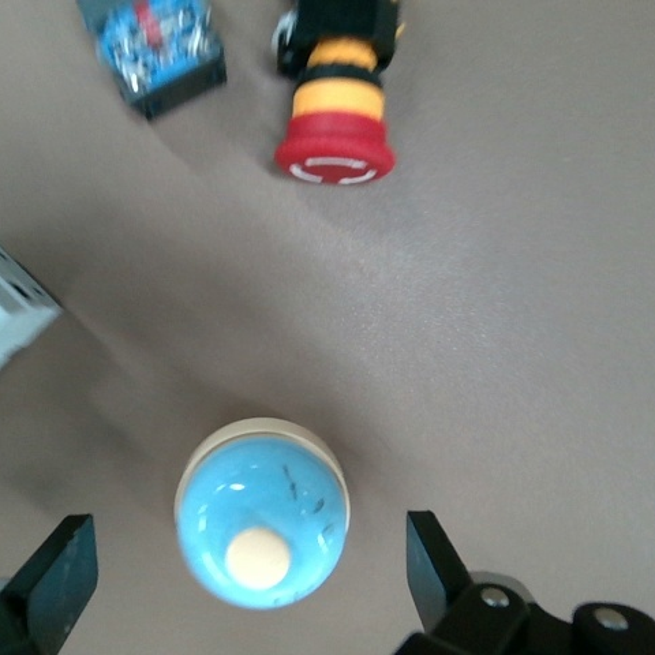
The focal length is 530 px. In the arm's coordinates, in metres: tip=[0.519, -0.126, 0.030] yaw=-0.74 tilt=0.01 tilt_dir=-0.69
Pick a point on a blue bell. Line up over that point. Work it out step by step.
Blue bell: at (262, 512)
Where the gripper would land: (250, 521)
Offset right in the picture ≈ 0.004 m
Offset up in the picture ≈ 0.002 m
Picture right, in the arm's axes = (cos(yaw), sin(yaw)) = (cos(-0.74), sin(-0.74)) = (0.738, -0.674)
Picture up, in the arm's axes = (-sin(yaw), cos(yaw)) = (0.674, 0.738)
Move = offset right × picture right + offset up × picture up = 0.004 × (0.738, -0.674) + 0.002 × (0.674, 0.738) = (0.004, -0.001) m
Goal = tip + move = (0.519, -0.126) + (0.004, -0.001) = (0.523, -0.127) m
Distance to move = √(0.004² + (-0.001)²) = 0.004 m
Already lined up (within 0.02 m)? 0.004 < 0.02, so yes
